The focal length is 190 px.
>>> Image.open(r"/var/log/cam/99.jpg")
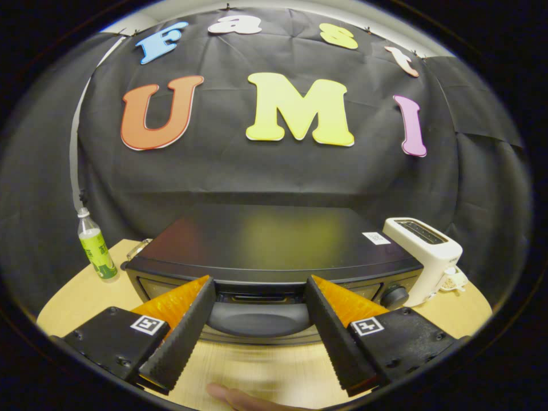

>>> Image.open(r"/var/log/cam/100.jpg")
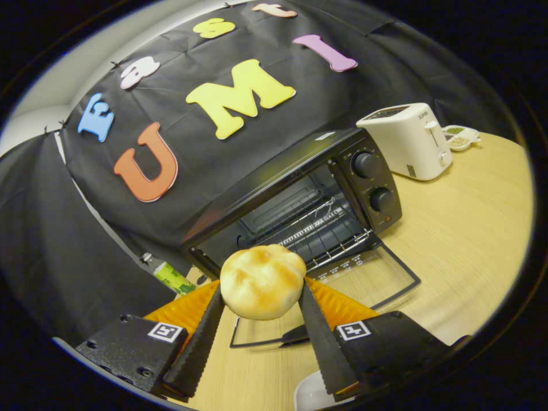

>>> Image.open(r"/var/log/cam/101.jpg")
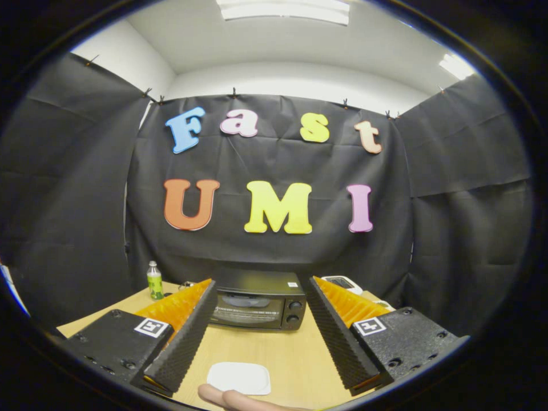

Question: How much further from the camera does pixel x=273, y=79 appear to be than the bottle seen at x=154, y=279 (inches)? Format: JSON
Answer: {"result_in": 26.5}

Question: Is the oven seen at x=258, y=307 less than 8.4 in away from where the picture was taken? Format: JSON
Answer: {"result": false}

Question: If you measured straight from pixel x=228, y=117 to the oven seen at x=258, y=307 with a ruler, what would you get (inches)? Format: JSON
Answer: {"result_in": 47.7}

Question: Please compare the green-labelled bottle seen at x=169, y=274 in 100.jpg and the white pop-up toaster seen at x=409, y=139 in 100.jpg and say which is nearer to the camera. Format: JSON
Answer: {"result": "white pop-up toaster"}

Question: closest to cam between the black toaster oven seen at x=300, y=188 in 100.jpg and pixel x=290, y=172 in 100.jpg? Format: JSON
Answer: {"result": "pixel x=290, y=172 in 100.jpg"}

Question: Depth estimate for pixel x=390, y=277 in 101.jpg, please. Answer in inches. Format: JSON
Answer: {"result_in": 36.3}

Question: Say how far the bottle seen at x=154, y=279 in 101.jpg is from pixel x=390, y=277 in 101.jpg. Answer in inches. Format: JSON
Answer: {"result_in": 49.7}

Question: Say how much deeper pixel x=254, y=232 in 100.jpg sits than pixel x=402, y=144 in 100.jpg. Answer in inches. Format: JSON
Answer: {"result_in": 7.3}

